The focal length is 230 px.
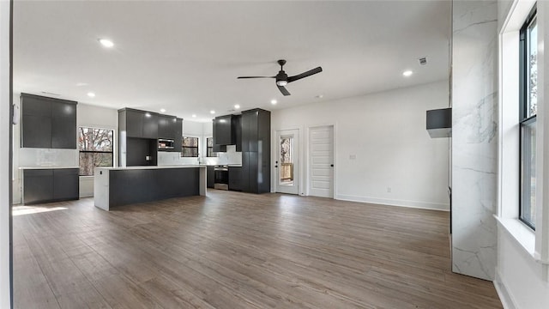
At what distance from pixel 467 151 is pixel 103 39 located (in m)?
4.49

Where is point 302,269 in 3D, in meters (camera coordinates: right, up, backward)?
(0.28, -1.17, -2.28)

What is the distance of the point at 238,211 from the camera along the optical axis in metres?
4.68

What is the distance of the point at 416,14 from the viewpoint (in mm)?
2541

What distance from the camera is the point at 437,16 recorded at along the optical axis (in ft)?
8.46

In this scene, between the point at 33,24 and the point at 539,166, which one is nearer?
the point at 539,166

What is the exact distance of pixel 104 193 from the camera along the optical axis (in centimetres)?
489

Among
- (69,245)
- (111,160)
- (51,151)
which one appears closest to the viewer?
(69,245)

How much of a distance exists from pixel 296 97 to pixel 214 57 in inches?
110

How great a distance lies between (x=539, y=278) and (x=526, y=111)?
4.29 feet

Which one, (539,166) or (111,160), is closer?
(539,166)

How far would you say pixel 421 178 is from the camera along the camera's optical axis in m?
4.92

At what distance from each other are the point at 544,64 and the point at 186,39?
11.0 feet

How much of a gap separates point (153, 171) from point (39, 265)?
3610mm

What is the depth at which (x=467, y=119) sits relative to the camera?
2.21 meters

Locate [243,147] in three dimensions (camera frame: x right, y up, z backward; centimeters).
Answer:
(-105, 25, -758)

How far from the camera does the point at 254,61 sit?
12.0 ft

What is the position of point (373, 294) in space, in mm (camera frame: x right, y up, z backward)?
(828, -1172, -1886)

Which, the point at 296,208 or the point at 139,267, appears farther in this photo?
the point at 296,208

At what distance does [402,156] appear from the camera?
515 cm

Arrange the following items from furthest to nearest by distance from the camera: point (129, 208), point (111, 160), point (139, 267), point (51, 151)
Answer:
point (111, 160) > point (51, 151) > point (129, 208) > point (139, 267)

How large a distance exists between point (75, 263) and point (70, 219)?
2.30 m

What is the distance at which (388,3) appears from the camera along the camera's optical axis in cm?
237
